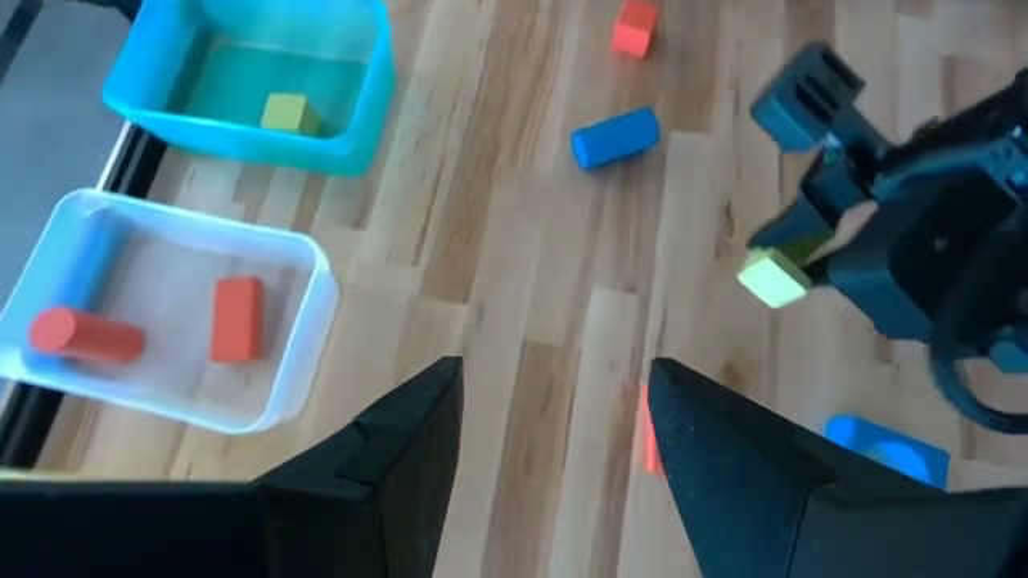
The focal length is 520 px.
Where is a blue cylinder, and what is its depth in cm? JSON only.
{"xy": [622, 135], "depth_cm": 39.1}
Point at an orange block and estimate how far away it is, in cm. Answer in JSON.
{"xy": [236, 336], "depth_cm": 36.3}
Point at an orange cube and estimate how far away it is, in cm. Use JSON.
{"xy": [622, 45], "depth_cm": 43.1}
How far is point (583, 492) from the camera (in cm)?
34.7
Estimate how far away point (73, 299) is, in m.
0.361
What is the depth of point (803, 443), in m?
0.070
